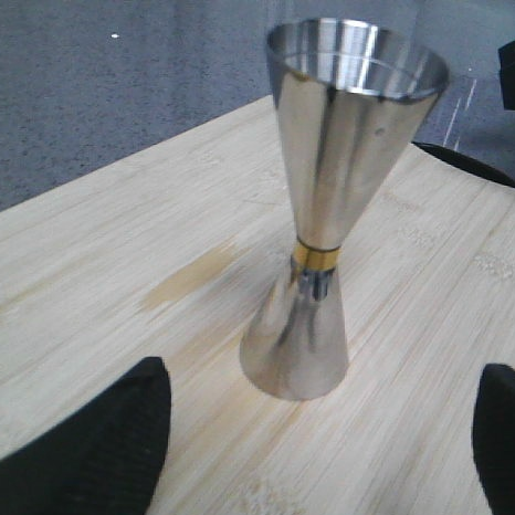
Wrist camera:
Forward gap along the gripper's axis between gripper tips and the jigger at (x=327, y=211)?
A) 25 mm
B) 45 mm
B) 45 mm
